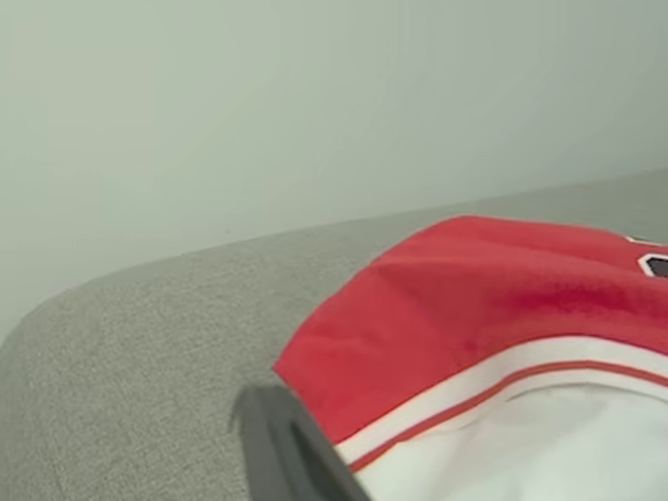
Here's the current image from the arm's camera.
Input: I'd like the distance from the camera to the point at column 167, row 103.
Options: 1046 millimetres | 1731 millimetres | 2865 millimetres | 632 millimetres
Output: 632 millimetres
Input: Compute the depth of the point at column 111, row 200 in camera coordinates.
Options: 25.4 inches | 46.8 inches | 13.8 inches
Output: 25.4 inches
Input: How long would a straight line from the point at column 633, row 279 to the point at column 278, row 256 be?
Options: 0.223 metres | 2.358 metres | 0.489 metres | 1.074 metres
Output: 0.223 metres
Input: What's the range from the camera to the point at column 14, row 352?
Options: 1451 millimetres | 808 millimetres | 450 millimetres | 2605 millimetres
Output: 450 millimetres
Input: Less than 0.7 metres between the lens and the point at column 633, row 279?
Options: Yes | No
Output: Yes
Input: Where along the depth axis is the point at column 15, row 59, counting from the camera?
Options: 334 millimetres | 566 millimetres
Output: 566 millimetres
